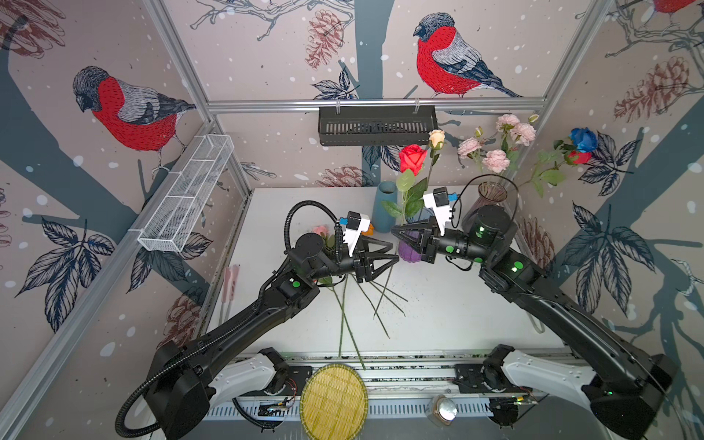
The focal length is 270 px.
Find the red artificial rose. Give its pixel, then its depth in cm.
(546, 170), 81.4 cm
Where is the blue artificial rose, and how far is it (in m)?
(584, 140), 0.729 m
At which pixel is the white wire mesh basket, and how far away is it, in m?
(167, 233), 0.702 m
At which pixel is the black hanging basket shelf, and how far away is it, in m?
(365, 124), 1.103 m
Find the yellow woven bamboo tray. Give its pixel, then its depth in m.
(334, 402), 0.704 m
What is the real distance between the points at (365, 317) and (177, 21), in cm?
107.1
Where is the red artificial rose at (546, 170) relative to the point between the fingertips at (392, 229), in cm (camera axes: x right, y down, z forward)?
49.8, -16.6, 21.7
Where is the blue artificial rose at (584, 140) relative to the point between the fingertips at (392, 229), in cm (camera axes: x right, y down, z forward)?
54.1, -23.6, 13.2
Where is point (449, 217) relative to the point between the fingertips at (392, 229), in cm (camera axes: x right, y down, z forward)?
11.1, -2.9, -4.9
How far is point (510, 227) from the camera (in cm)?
46.4
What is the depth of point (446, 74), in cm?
92.3
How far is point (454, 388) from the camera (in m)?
0.73
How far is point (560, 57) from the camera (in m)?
0.86
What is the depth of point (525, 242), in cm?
110.7
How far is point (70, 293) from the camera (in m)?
0.53
